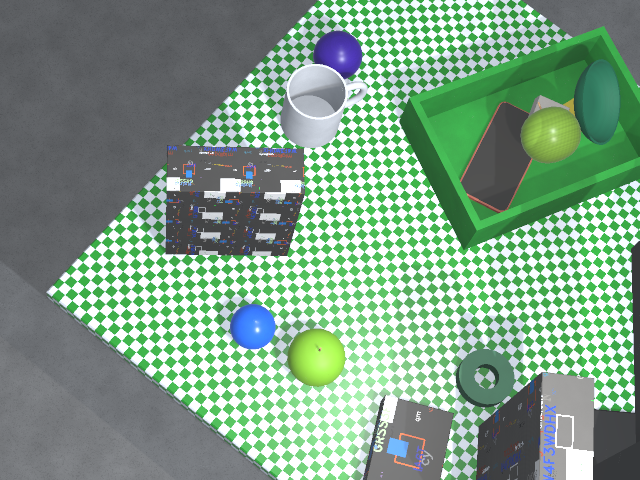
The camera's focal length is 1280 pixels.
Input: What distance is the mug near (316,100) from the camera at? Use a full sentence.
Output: From the viewpoint of this photo, the mug near (316,100) is 173 cm away.
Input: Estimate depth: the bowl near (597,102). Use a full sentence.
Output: The bowl near (597,102) is at a depth of 172 cm.
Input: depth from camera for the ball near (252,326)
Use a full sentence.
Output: The depth of the ball near (252,326) is 156 cm.
